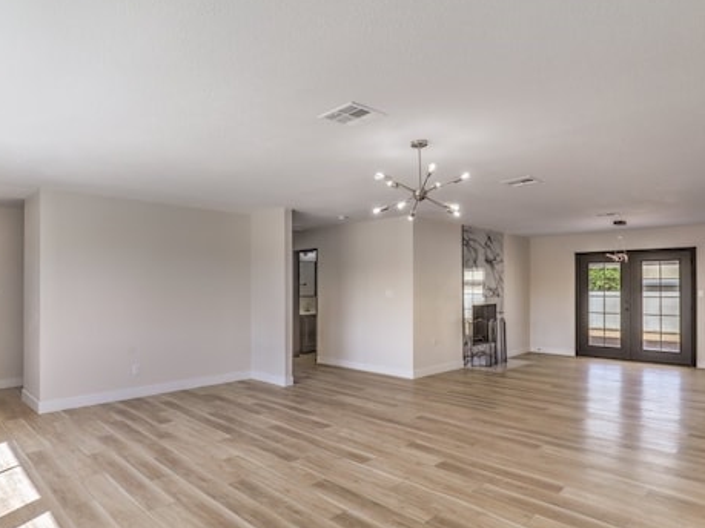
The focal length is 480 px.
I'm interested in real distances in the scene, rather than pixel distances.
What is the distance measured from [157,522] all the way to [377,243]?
589cm

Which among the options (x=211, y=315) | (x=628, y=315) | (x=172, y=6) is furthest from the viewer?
(x=628, y=315)

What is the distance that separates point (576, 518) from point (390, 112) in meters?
2.82

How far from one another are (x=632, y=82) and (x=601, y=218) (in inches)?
232

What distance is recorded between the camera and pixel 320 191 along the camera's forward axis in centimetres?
568

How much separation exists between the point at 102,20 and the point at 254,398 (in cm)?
491

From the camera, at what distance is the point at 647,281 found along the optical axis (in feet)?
31.6

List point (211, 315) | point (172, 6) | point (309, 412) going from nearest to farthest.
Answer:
point (172, 6)
point (309, 412)
point (211, 315)

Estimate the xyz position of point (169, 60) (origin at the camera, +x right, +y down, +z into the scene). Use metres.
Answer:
(-0.92, -1.02, 2.39)

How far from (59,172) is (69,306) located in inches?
69.0

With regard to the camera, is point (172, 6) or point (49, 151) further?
point (49, 151)

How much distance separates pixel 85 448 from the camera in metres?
4.07

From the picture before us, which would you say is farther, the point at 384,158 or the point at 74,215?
the point at 74,215

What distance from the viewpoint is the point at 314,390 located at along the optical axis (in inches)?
257

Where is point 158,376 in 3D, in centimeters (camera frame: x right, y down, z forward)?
(-263, 153, 629)

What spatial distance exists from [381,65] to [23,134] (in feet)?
9.01

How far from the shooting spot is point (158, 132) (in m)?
3.48

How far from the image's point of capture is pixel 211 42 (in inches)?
87.9

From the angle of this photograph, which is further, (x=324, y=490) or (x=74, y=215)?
(x=74, y=215)

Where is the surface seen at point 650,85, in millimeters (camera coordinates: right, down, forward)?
(1648, -990, 2808)

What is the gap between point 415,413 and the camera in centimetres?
546

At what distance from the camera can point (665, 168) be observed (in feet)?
15.4

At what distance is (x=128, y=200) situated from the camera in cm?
607
